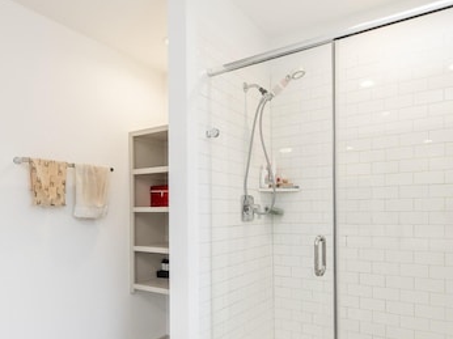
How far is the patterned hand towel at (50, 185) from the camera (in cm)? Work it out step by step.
Edge pixels: (48, 159), (48, 207)
Actual size ≈ 30.4 cm
Size in pixels = 207 − 159 = 48 px
Focal length ≈ 340 px
Depth = focal length × actual size ÷ size in pixels = 340 × 30.4 ÷ 48 = 215.3 cm
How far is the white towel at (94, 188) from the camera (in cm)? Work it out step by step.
Edge pixels: (93, 165), (88, 219)
Actual size ≈ 39.4 cm
Size in pixels = √((93 − 88)² + (219 − 165)²) = 54 px
Depth = focal length × actual size ÷ size in pixels = 340 × 39.4 ÷ 54 = 248.1 cm
